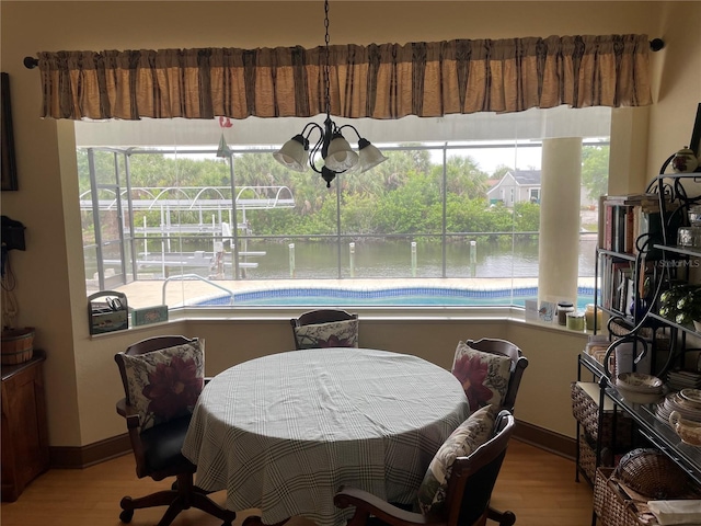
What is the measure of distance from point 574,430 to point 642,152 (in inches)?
66.8

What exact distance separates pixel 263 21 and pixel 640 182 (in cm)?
237

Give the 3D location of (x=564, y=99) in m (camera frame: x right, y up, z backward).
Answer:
(1.19, 0.91, -2.66)

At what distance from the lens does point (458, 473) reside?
4.78 feet

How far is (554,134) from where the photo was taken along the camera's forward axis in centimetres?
298

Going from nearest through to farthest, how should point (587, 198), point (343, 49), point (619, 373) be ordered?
1. point (619, 373)
2. point (343, 49)
3. point (587, 198)

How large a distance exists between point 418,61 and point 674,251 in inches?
63.7

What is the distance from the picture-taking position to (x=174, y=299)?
345 centimetres

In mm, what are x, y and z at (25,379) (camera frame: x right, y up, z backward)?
(-1873, -673, -2756)

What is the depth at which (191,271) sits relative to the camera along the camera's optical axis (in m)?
3.53

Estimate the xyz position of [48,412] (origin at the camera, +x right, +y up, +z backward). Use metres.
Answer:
(-1.87, -0.93, -2.97)

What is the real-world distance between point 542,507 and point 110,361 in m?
2.67

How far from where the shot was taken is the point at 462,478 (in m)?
1.46

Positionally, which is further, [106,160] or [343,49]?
[106,160]

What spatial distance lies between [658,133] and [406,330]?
1.84m

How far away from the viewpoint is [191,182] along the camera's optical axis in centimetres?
336

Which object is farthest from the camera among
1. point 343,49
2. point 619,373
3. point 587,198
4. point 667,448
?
point 587,198

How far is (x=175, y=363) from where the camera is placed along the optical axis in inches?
98.4

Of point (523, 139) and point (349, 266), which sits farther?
point (349, 266)

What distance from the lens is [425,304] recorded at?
353 centimetres

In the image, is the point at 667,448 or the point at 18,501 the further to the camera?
the point at 18,501

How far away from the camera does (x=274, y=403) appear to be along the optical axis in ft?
6.60

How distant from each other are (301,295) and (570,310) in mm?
1887
